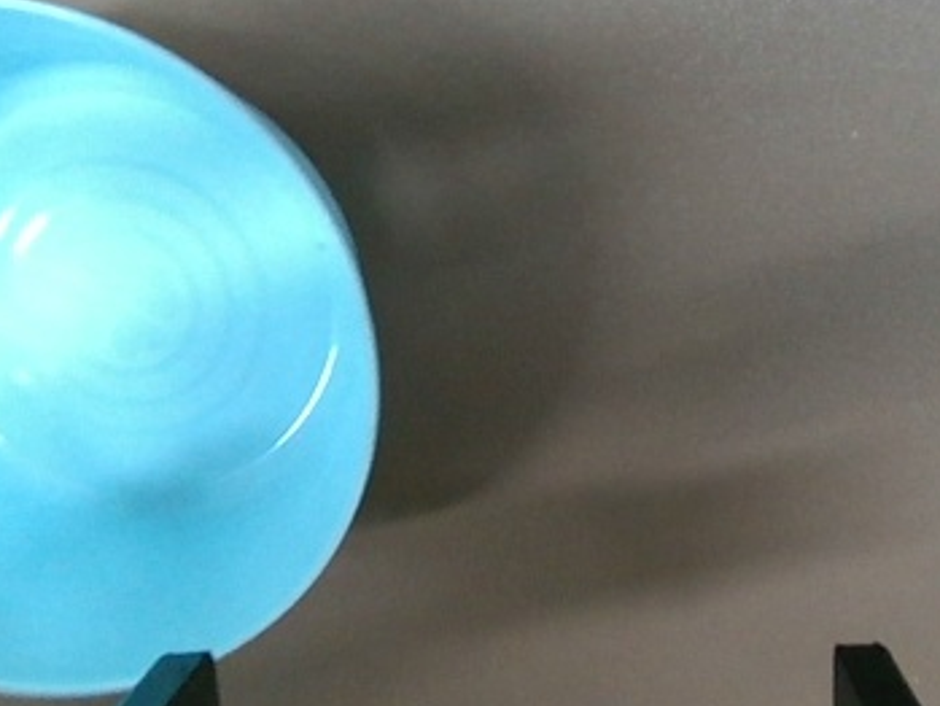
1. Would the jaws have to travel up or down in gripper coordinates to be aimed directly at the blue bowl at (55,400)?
up
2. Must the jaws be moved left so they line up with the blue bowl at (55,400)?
yep
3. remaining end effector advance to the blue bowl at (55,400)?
63 millimetres
